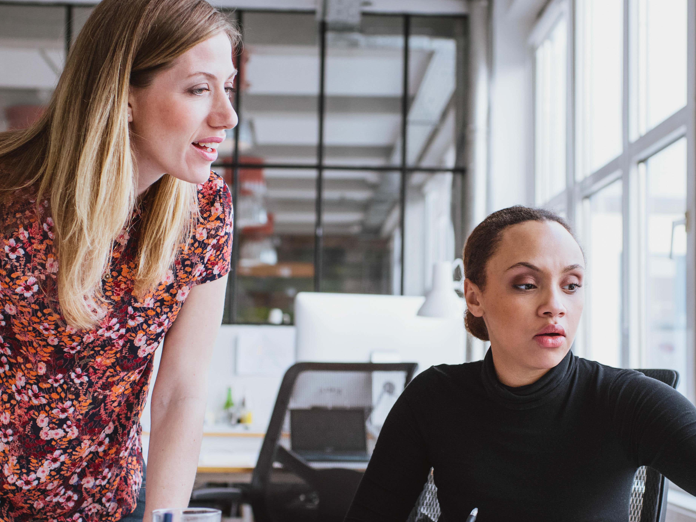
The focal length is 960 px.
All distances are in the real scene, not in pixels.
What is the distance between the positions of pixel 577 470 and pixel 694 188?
1978 millimetres

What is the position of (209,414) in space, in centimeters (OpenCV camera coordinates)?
(-77, 87, 548)

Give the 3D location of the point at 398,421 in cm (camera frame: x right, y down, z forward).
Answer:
(8, 25, 150)

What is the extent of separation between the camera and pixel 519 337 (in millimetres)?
1398

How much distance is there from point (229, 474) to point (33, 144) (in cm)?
291

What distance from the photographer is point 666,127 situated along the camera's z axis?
11.1 ft

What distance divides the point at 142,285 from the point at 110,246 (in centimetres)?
7

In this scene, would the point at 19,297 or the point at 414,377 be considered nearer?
the point at 19,297

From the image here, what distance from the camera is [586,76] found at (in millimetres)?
4589

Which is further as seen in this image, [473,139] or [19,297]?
[473,139]

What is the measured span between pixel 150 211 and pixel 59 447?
1.16 feet

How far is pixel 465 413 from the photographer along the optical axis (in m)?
1.44

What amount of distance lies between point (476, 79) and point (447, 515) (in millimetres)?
4555

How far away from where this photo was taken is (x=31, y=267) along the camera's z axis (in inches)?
50.5

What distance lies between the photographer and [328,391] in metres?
2.87

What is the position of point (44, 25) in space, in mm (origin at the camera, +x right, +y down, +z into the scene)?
(-1868, -1456, 6213)

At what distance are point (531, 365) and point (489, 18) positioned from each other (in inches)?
187

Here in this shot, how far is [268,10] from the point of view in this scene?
613cm

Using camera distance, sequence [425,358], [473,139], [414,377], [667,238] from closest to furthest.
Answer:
[414,377]
[425,358]
[667,238]
[473,139]

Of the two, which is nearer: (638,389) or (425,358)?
(638,389)

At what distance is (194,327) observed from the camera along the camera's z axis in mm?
1439

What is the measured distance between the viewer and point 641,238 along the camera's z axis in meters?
3.89

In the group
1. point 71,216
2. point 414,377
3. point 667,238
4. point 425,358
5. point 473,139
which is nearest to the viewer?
point 71,216
